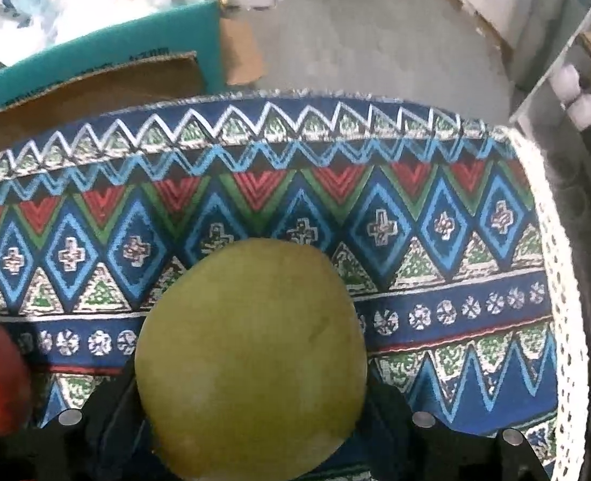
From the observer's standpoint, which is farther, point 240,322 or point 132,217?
point 132,217

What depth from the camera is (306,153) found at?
14.6cm

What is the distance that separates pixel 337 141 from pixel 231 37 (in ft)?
1.170

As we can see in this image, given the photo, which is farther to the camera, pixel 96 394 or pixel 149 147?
pixel 149 147

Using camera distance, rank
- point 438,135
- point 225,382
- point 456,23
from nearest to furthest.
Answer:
point 225,382 < point 438,135 < point 456,23

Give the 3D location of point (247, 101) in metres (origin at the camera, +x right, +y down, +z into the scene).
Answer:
(-0.021, -0.066, 0.148)

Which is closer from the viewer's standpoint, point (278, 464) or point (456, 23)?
point (278, 464)

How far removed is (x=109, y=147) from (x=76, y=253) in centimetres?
5.2

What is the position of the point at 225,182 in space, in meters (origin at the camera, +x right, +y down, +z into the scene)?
(-0.030, -0.026, 0.141)

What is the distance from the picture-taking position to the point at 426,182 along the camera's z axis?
5.89 inches

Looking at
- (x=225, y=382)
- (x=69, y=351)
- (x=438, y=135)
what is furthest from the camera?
(x=438, y=135)

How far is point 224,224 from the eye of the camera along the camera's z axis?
14.0cm

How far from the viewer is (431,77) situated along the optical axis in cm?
78.8

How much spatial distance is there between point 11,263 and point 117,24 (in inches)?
8.60

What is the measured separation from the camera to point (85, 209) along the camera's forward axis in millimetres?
129

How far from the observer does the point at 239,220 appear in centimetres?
14.1

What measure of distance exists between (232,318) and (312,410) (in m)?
0.031

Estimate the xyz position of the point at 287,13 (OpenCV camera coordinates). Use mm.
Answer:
(4, -670, 816)

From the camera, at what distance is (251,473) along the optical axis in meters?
0.074

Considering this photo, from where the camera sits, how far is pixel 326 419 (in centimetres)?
7.7

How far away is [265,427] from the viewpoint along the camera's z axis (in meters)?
0.072

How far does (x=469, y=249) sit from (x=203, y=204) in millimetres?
126

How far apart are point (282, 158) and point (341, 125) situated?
1.33 inches
